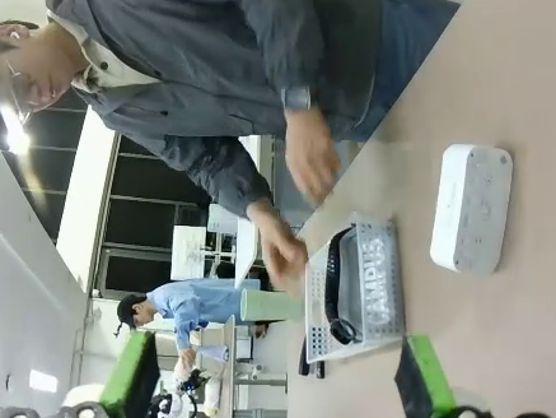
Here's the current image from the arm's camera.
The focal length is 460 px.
Estimate how far from the lens the spot at pixel [540, 145] is. [centimetres] Digits only. Answer: 41.5
Check whether the spot at pixel [542, 129] lies at a greater depth than the spot at pixel [403, 59]. Reply YES or NO. Answer: NO
Which one is deeper in the image, the spot at pixel [496, 184] or the spot at pixel [373, 162]? Answer: spot at pixel [373, 162]
how far apart the spot at pixel [540, 145] and the spot at pixel [496, 184]
[centimetres] Digits only. Answer: 6.4
Need the closer of the spot at pixel [220, 110] and the spot at pixel [555, 208] to the camera. Answer: spot at pixel [555, 208]
How long would a straight line from the spot at pixel [542, 129] to the spot at pixel [555, 208] be (centimetres)? Digits only. Answer: 8.2
